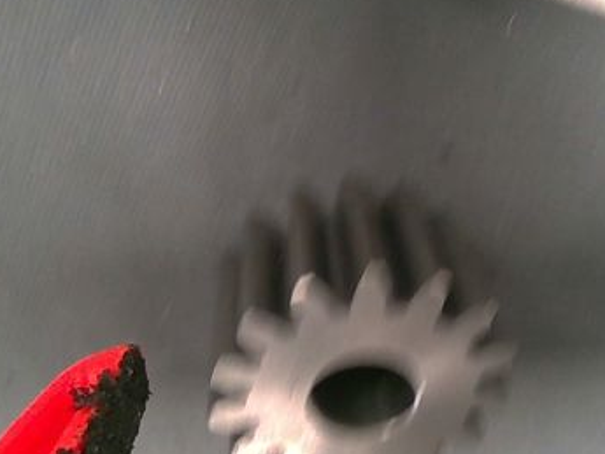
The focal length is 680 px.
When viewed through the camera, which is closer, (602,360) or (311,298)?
(311,298)

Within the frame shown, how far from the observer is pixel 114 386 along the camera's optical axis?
93 mm

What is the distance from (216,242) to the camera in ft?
0.358

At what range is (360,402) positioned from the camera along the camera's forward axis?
99 mm

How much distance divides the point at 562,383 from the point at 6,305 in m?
0.102

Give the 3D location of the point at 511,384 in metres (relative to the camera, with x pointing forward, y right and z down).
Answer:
(0.130, 0.040, 0.031)

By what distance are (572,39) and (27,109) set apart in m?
0.077

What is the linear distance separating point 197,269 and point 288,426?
0.099 ft

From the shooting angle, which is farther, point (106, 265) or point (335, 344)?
point (106, 265)

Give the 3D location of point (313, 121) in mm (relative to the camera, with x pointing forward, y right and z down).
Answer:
(99, 2, -15)

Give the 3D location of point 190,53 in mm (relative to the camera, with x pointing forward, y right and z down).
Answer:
(93, -15, -23)

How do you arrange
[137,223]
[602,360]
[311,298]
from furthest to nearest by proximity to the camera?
[602,360] > [137,223] > [311,298]

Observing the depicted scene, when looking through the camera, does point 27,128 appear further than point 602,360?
No

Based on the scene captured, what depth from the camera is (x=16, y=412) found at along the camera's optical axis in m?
0.127

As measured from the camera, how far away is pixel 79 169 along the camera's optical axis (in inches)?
3.99

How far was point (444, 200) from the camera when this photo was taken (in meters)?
0.107

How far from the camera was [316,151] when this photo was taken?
0.101 m

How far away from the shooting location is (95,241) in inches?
4.25

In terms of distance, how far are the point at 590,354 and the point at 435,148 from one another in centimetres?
5.6

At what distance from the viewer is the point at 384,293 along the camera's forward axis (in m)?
0.086

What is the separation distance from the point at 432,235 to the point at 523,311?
2.5cm

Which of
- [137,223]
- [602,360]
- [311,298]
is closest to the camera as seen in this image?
[311,298]

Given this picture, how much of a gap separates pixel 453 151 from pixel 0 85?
6.4 cm
